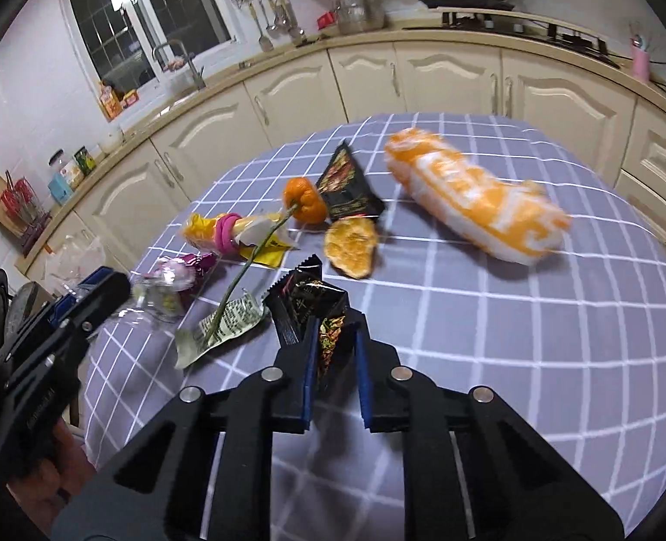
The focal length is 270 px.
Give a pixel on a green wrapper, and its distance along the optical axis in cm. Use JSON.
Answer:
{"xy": [230, 321], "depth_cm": 16.1}

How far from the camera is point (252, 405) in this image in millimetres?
66

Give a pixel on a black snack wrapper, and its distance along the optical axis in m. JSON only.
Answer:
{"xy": [309, 301], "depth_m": 0.132}

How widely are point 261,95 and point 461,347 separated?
1151 millimetres

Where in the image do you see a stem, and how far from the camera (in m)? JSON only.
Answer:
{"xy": [239, 276], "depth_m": 0.186}

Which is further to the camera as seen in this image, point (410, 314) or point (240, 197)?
point (240, 197)

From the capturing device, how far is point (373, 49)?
75.5 centimetres

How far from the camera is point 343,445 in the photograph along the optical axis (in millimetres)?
108

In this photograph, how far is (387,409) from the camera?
69 mm

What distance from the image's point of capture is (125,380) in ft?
0.53

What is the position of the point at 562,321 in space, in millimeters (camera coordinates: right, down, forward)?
(127, 30, 105)

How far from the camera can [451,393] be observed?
74mm

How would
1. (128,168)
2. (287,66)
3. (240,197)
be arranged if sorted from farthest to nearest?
(287,66) → (128,168) → (240,197)

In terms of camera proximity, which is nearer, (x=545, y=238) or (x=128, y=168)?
(x=545, y=238)

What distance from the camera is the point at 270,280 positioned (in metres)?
0.18

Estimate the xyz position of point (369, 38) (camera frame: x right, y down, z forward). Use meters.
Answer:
(0.134, -0.870, 0.718)

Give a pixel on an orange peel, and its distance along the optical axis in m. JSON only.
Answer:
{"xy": [352, 247], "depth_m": 0.170}

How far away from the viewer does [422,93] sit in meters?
0.76

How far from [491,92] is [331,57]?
0.77m

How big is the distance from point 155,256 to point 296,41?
1715mm

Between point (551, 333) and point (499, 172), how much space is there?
0.481 ft
